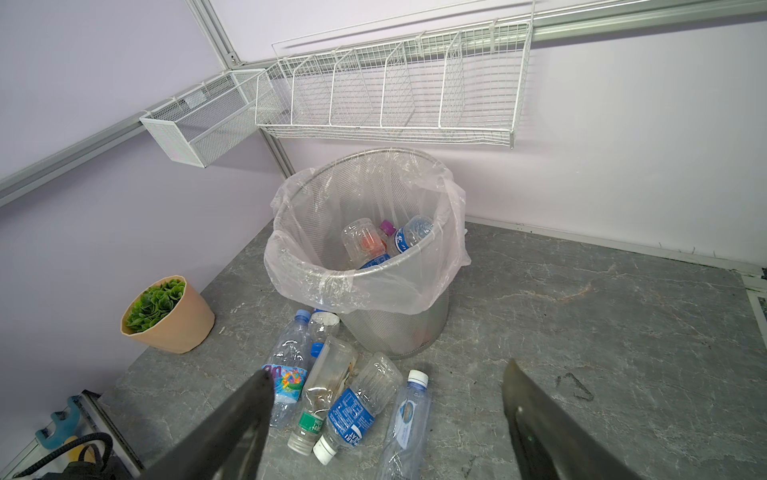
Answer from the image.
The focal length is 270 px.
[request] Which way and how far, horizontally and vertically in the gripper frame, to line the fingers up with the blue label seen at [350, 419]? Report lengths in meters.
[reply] 0.054 meters to the left, then 0.332 meters down
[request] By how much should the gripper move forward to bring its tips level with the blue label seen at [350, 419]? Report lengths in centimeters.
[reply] 18.3 centimeters
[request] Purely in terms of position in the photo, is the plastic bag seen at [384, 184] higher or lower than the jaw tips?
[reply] Higher
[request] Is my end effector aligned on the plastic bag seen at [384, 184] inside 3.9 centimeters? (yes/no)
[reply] No
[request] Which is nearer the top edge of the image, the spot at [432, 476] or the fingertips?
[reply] The fingertips
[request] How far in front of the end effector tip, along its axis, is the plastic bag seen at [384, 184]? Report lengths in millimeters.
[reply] 423 millimeters
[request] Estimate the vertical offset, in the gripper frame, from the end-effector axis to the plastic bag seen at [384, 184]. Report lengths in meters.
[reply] 0.065 meters down
